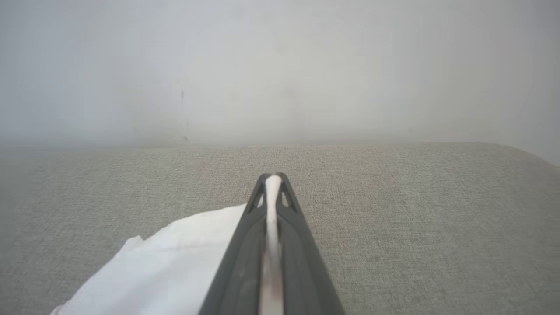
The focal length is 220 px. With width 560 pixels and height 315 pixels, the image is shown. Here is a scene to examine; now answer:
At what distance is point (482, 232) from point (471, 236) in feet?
0.037

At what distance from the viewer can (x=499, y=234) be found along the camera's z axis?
149 millimetres

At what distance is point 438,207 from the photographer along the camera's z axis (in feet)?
0.550

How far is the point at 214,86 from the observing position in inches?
12.89

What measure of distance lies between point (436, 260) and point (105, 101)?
0.487m

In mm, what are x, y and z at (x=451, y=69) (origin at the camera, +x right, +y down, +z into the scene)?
(238, -145, 289)

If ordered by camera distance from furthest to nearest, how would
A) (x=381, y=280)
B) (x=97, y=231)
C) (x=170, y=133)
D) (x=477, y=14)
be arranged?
(x=170, y=133)
(x=477, y=14)
(x=97, y=231)
(x=381, y=280)

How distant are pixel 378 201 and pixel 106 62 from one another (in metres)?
0.408

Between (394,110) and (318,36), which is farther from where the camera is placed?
(394,110)

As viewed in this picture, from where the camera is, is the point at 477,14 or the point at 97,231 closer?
the point at 97,231

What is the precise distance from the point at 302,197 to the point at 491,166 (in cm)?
19.0

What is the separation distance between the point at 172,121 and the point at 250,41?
0.644 ft

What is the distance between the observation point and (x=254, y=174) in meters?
0.206

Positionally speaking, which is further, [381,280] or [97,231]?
[97,231]

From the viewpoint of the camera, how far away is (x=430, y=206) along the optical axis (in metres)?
0.168

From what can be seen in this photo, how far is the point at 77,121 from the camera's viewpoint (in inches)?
15.13

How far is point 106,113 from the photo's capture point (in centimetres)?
36.9

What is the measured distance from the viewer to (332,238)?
5.99 inches

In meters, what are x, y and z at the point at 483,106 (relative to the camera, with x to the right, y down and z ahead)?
(0.320, -0.105, 0.325)

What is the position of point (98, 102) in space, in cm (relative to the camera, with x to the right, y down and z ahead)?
(-31.0, -12.1, 35.4)

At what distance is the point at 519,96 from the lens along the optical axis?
0.307 meters

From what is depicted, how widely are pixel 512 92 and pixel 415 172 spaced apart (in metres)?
0.277

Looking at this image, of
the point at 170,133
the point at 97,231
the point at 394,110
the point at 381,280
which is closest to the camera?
the point at 381,280
